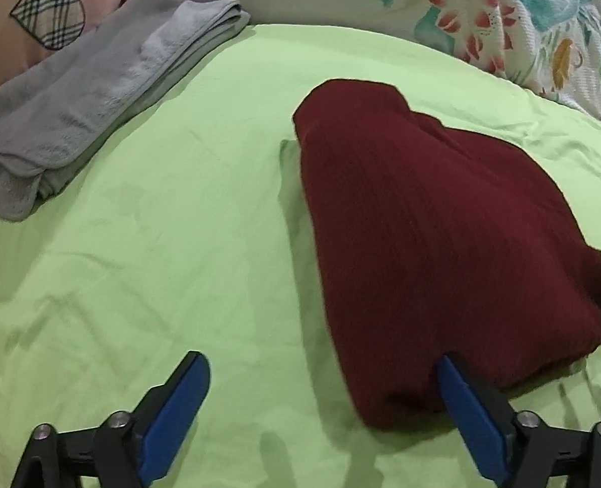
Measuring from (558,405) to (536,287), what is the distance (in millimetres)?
108

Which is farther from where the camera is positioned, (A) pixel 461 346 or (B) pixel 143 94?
(B) pixel 143 94

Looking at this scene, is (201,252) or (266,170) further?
(266,170)

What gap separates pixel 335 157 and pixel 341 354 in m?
0.12

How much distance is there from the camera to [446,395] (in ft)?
0.31

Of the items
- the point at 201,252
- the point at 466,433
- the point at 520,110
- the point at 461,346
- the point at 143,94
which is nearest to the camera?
the point at 466,433

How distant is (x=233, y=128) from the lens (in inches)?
11.96

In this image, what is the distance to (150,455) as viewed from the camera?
2.39 inches

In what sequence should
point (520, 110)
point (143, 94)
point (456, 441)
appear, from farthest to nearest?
point (520, 110) → point (143, 94) → point (456, 441)

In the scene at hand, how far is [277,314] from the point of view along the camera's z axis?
0.18 metres

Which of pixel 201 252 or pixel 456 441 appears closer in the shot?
pixel 456 441

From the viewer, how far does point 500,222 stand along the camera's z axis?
0.14 meters

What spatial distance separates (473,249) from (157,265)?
19.4 cm

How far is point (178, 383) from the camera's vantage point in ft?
0.29

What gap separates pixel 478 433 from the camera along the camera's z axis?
67 millimetres

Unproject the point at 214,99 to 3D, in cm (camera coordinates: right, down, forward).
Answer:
(-10.6, -17.7, 34.1)

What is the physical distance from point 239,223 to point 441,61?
459mm

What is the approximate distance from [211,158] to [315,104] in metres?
0.11

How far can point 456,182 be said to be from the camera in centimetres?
15.8

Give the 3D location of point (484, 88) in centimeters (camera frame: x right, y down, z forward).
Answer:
(29.5, -26.6, 40.1)

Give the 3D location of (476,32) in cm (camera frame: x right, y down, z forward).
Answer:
(30.8, -39.7, 40.2)

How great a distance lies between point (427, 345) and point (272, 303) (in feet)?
0.33

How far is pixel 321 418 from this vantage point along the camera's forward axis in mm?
145
